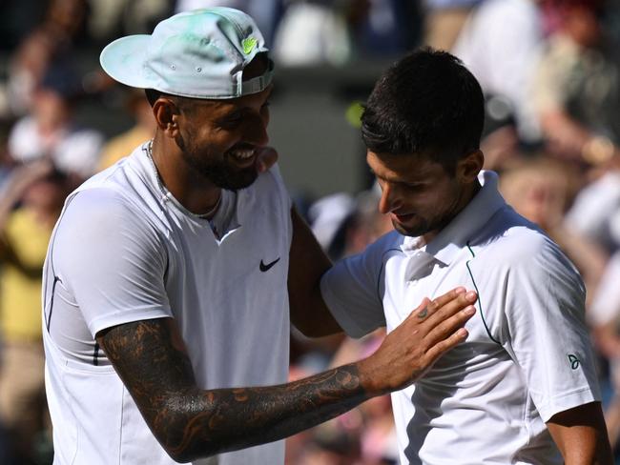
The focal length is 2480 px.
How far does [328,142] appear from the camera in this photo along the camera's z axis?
1644 centimetres

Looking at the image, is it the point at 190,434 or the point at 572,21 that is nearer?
the point at 190,434

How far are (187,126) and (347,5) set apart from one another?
11.2 meters

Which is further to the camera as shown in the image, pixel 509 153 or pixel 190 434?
pixel 509 153

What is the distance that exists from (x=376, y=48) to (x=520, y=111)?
281 centimetres

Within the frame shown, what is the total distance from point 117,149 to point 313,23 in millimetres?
3164

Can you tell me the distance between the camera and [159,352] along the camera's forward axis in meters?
5.62

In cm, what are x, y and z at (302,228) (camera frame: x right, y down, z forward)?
(-2, -1, 700)

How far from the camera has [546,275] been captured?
211 inches

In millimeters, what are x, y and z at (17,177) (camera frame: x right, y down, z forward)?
(-1801, -338, 15266)

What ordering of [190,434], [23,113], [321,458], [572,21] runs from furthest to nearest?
[23,113], [572,21], [321,458], [190,434]

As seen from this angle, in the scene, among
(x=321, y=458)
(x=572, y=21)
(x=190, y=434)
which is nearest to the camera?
(x=190, y=434)

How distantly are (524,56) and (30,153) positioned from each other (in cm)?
381

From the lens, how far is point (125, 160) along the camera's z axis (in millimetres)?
6289

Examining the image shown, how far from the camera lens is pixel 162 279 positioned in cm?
589

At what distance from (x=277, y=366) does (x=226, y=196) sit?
483 mm

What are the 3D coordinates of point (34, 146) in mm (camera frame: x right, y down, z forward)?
(-1888, -592, 17000)

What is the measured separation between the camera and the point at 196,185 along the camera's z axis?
6.16 meters

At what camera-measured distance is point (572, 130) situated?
541 inches

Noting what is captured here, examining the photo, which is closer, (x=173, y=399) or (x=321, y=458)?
(x=173, y=399)

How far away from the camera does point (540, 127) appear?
13930mm

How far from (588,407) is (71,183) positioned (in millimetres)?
9871

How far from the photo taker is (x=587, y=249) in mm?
11953
